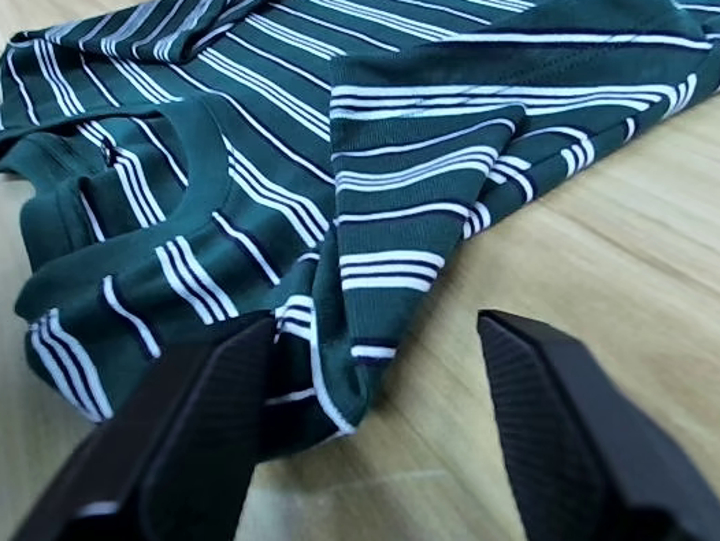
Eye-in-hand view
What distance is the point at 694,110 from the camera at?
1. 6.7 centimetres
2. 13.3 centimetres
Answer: 2
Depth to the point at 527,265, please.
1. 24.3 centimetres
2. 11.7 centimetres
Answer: 2
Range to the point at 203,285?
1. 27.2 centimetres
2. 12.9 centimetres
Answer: 2
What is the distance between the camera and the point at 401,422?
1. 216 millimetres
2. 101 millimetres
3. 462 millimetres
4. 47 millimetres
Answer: 2
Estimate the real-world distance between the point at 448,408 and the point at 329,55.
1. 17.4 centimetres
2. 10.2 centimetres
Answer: 1
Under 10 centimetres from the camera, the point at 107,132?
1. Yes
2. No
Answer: 2
